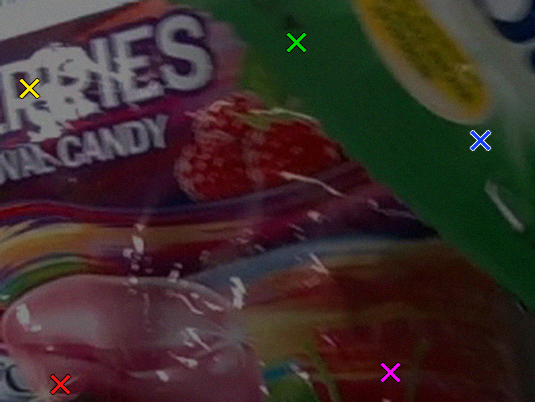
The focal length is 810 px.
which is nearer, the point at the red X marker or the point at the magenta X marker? the point at the magenta X marker
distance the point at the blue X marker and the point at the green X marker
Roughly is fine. 3 centimetres
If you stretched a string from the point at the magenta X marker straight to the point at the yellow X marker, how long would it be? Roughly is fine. 7 centimetres
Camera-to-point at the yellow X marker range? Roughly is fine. 14 centimetres
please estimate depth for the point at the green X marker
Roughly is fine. 11 centimetres
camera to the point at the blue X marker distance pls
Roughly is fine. 10 centimetres
